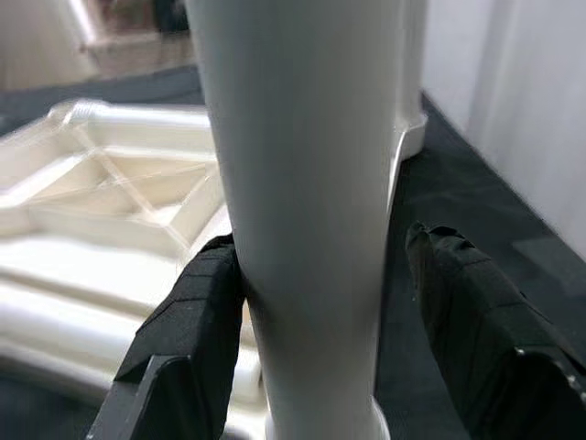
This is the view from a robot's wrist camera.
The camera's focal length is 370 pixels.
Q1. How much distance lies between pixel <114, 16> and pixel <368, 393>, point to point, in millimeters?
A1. 1168 millimeters

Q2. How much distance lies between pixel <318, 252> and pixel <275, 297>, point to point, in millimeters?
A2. 16 millimeters

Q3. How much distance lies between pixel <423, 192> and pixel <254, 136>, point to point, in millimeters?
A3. 301 millimeters

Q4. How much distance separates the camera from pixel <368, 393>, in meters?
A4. 0.106 meters

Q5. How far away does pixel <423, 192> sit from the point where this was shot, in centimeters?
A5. 33.6 centimeters

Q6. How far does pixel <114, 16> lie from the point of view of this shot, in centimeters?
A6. 99.5 centimeters

